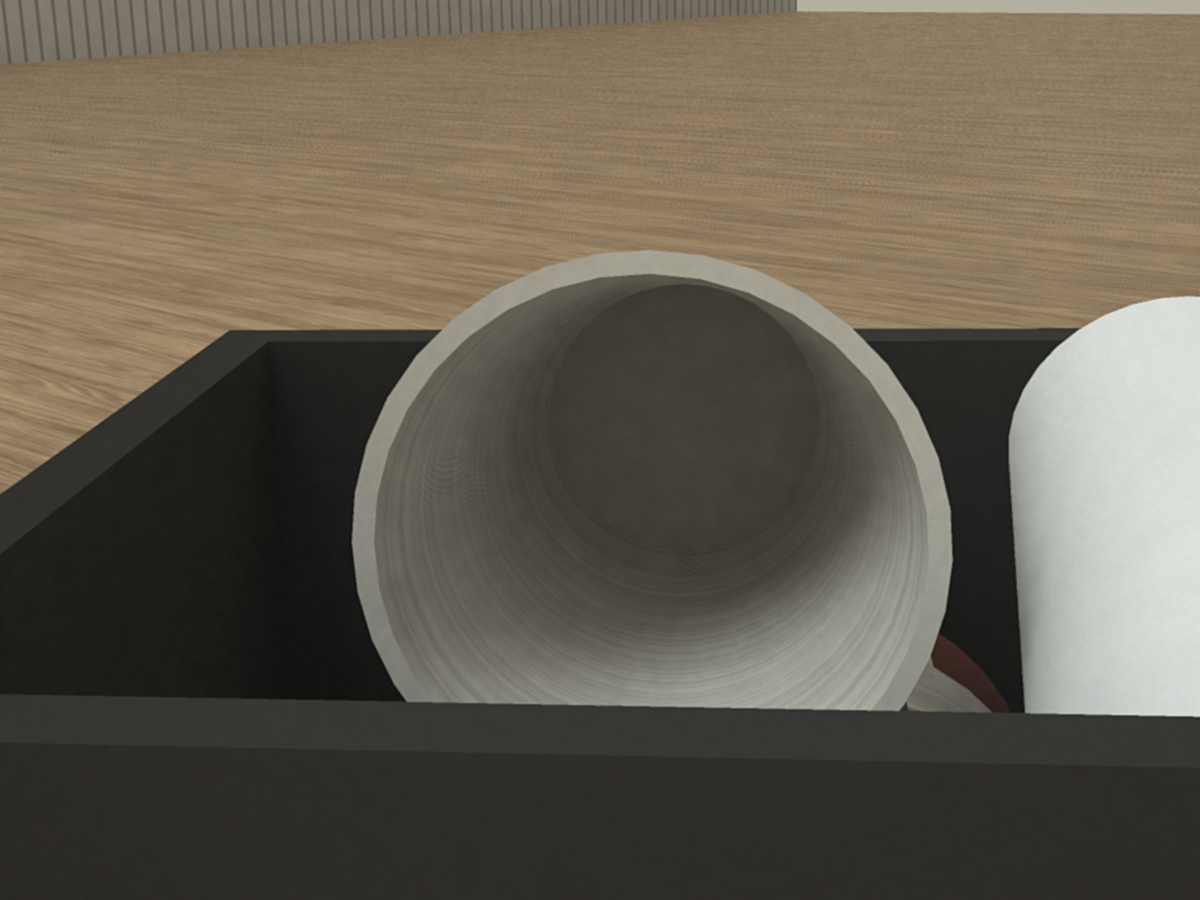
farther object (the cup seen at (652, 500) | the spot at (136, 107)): The spot at (136, 107)
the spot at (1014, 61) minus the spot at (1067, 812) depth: 110.4 inches
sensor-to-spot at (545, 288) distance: 8.6 inches
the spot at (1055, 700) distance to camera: 8.5 inches
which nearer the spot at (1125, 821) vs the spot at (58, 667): The spot at (1125, 821)
